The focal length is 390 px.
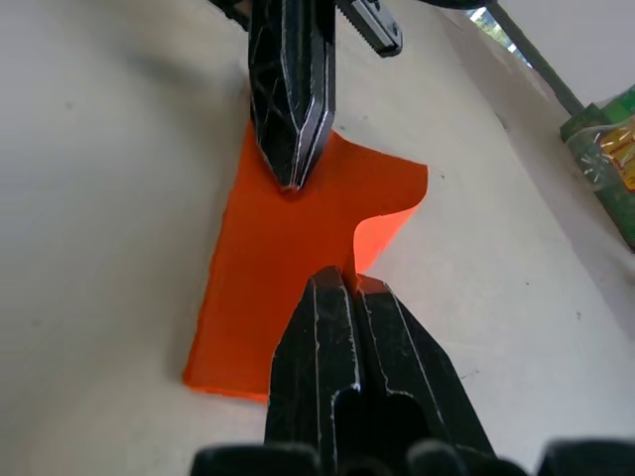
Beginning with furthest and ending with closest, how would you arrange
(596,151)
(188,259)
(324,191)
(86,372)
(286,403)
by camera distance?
1. (596,151)
2. (324,191)
3. (188,259)
4. (86,372)
5. (286,403)

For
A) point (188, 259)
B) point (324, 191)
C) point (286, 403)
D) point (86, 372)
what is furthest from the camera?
point (324, 191)

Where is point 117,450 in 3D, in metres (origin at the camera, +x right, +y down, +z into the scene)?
(-0.041, 0.044, 0.079)

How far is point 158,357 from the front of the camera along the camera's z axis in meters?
0.094

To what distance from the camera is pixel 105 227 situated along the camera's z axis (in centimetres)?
10.4

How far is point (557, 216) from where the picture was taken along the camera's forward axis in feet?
1.032

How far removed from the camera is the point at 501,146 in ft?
1.100

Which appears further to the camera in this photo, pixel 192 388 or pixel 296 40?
pixel 296 40

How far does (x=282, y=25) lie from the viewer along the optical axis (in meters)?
0.127

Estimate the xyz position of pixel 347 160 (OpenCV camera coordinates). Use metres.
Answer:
(0.013, -0.031, 0.162)

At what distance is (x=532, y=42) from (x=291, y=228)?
0.735 meters

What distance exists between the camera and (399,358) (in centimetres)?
6.4

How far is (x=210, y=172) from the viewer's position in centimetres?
13.5

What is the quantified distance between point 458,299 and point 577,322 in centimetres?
10.8

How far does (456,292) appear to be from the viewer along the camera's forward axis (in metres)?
0.175

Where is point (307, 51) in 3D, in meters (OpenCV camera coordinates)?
(-0.004, -0.062, 0.133)

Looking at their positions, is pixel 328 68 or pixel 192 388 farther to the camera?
pixel 328 68

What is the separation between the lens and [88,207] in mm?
104

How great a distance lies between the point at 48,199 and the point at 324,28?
0.104 meters

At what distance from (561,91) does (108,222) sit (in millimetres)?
708

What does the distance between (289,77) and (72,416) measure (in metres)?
0.110

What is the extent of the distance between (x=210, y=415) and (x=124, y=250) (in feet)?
0.158

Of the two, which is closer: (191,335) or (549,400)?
(191,335)
